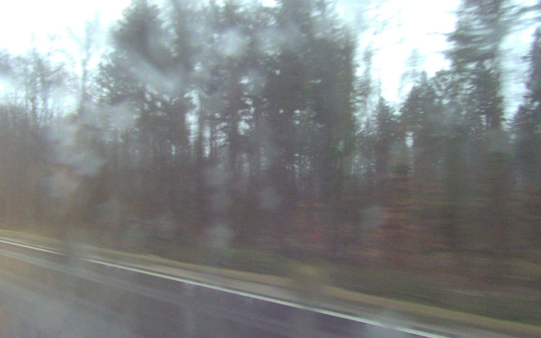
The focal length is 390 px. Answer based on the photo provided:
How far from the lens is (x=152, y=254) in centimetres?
1576

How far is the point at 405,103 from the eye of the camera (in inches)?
668

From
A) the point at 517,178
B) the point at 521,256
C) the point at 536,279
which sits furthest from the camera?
the point at 521,256

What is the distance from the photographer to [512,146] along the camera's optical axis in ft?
47.8

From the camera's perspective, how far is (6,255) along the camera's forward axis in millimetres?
9814

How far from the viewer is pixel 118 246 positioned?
17809mm

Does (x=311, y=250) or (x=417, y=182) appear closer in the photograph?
(x=417, y=182)

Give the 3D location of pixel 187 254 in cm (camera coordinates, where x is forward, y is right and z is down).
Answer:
(1652, -365, 365)

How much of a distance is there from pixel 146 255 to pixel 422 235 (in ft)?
40.4

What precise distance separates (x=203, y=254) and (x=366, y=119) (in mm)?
8780

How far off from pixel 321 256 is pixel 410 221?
23.8 ft

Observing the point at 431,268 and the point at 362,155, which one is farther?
the point at 431,268

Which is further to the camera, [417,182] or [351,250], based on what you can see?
[351,250]

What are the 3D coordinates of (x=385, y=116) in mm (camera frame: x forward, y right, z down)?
(34537, 9884, -4439)

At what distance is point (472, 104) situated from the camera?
22355 mm

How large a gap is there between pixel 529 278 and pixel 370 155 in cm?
788

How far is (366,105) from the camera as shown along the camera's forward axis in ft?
51.3

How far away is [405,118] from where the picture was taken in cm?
1701

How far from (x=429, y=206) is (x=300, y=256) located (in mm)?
6502

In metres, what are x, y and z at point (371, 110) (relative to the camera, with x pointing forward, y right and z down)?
(15.29, 3.86, -2.17)

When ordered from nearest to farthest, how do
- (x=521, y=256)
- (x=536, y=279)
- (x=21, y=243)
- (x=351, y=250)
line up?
(x=21, y=243) → (x=536, y=279) → (x=521, y=256) → (x=351, y=250)

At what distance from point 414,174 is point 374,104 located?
11.7ft

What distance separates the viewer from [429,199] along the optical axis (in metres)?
17.8
